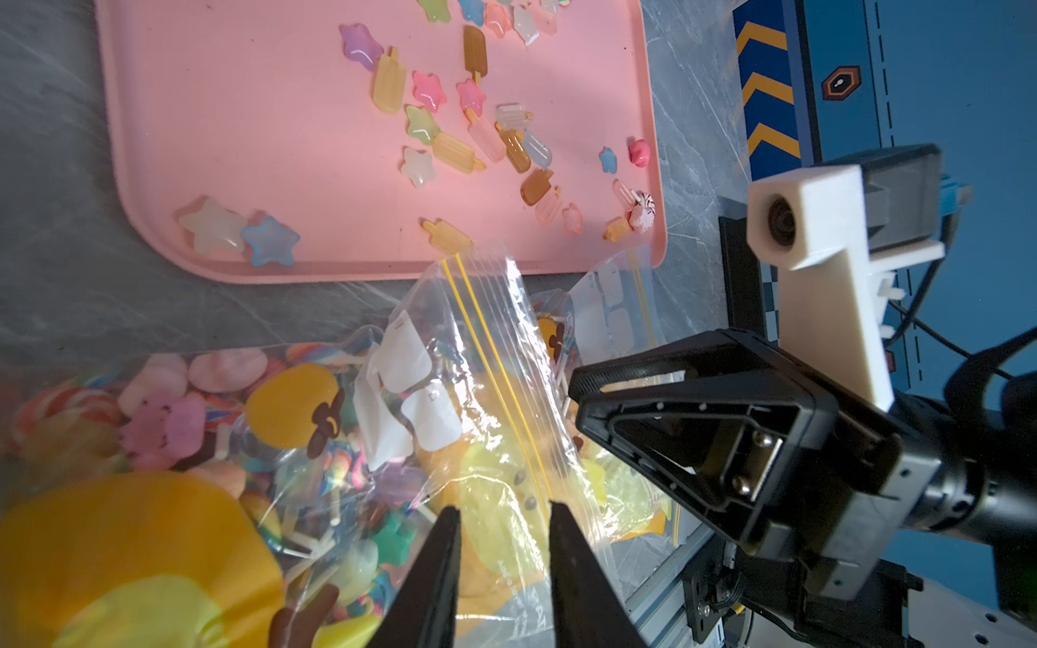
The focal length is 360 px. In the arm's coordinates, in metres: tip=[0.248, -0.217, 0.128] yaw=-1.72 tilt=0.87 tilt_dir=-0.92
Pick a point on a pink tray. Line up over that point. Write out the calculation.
Pink tray: pixel (246, 120)
Going straight down, the gripper lands at: (399, 467)
Offset right in the image ≈ -0.057 m
Offset up in the image ≈ 0.138 m
Image right, in the arm's axes = (cos(yaw), sin(yaw)) = (cos(-1.72), sin(-1.72)) = (-0.149, -0.989)
Image up, in the arm's axes = (-sin(yaw), cos(yaw)) = (0.989, -0.149)
Move = offset right × image right + offset up × image up = -0.057 × (-0.149, -0.989) + 0.138 × (0.989, -0.149) = (0.145, 0.036) m
New position = tip + move = (0.248, -0.217) + (0.145, 0.036) = (0.393, -0.181) m
Length of the move = √(0.145² + 0.036²) = 0.149 m
Lined up before moving (within 0.02 m)? 0.149 ≥ 0.02, so no
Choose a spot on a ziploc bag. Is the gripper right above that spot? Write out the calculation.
Ziploc bag: pixel (192, 500)
Going straight down, the gripper lands at: (399, 467)
Offset right in the image ≈ -0.064 m
Offset up in the image ≈ 0.003 m
Image right, in the arm's axes = (cos(yaw), sin(yaw)) = (cos(-1.72), sin(-1.72)) = (-0.149, -0.989)
Image up, in the arm's axes = (-sin(yaw), cos(yaw)) = (0.989, -0.149)
Move = offset right × image right + offset up × image up = -0.064 × (-0.149, -0.989) + 0.003 × (0.989, -0.149) = (0.013, 0.063) m
New position = tip + move = (0.248, -0.217) + (0.013, 0.063) = (0.261, -0.154) m
Length of the move = √(0.013² + 0.063²) = 0.064 m
Lined up (within 0.02 m)? 0.064 ≥ 0.02, so no
